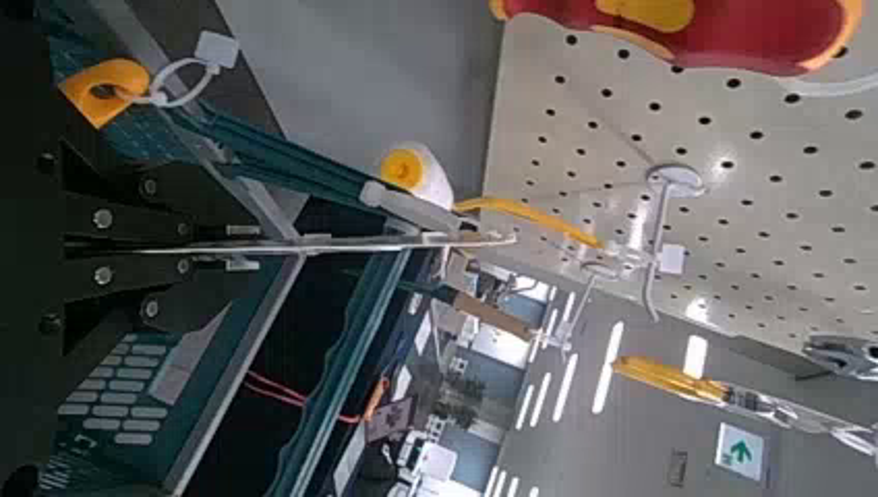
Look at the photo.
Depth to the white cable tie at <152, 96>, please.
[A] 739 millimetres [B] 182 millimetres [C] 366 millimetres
[B] 182 millimetres
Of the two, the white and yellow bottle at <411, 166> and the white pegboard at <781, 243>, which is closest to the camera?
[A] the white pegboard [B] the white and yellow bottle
[B] the white and yellow bottle
